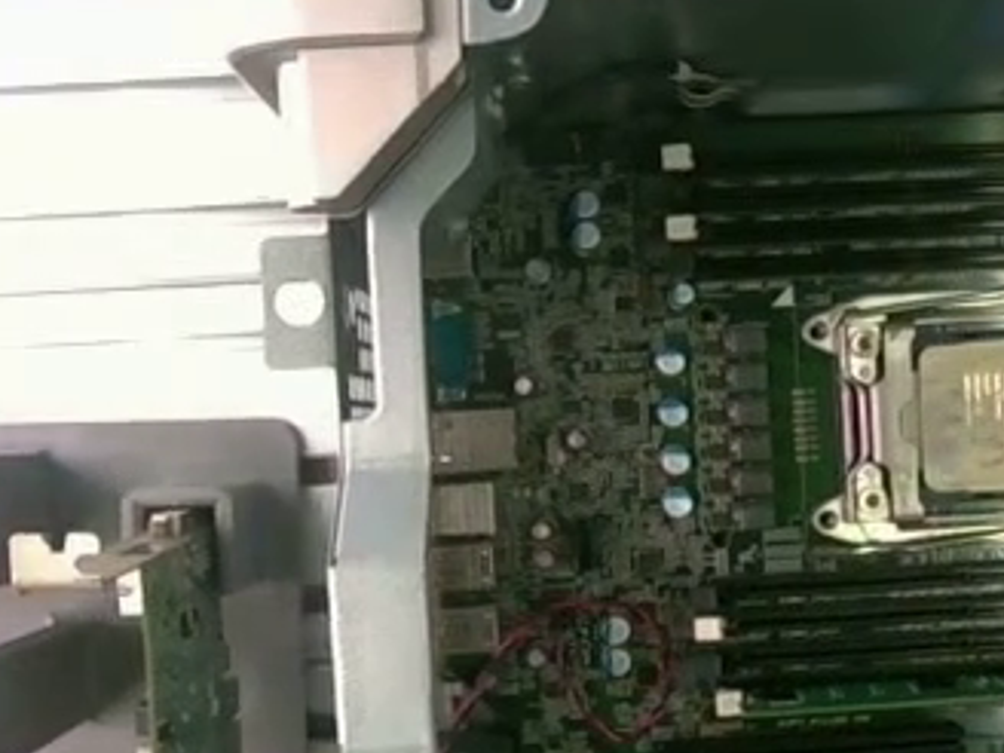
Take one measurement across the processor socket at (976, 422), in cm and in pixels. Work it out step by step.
True size ~ 7.2 cm
Edges: (971, 291), (982, 535)
Size in the image = sqrt((982 - 971)**2 + (535 - 291)**2) = 244 px
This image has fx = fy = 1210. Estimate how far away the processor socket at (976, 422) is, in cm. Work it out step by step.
Distance = focal length * true size / size in the image = 1210 * 7.2 / 244 = 35.7 cm
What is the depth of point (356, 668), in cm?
20.7
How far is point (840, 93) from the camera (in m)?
0.345
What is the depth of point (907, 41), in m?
0.289
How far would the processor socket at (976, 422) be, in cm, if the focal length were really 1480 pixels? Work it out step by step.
Distance = focal length * true size / size in the image = 1480 * 7.2 / 244 = 43.7 cm
